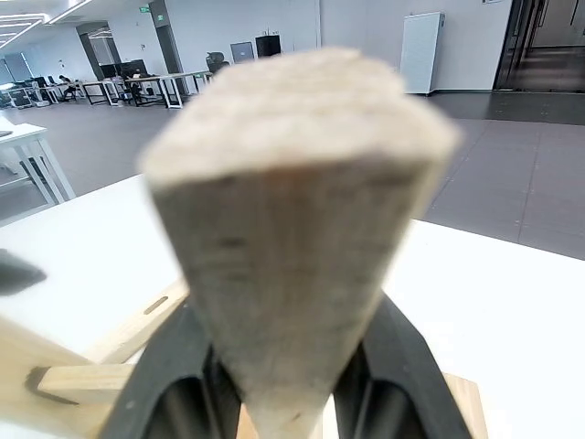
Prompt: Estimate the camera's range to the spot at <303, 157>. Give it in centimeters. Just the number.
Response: 3.7

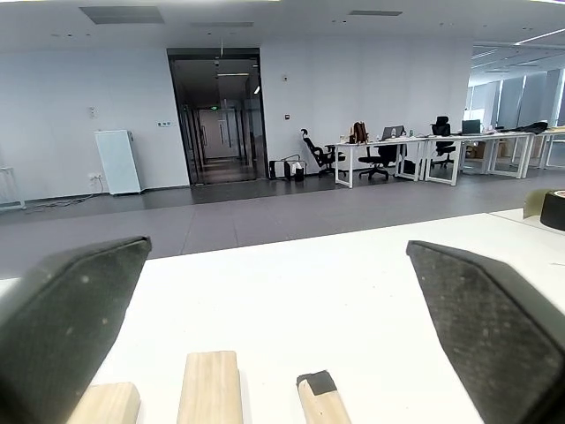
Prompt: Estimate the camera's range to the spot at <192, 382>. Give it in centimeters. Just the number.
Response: 17.7

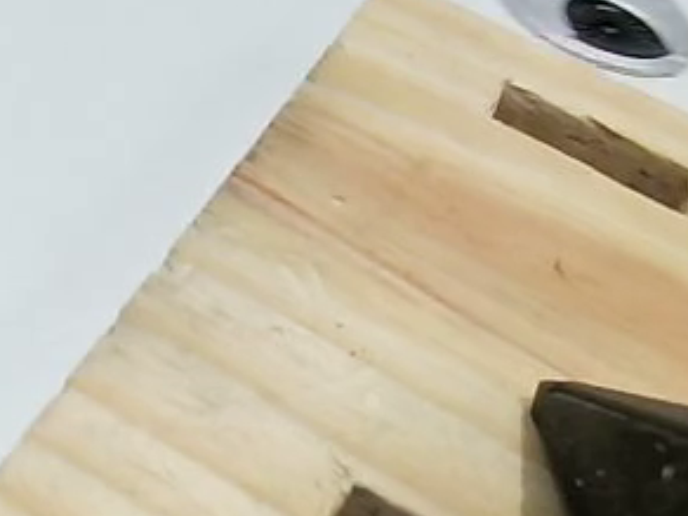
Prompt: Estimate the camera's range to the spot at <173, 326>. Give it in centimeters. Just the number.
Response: 9.9

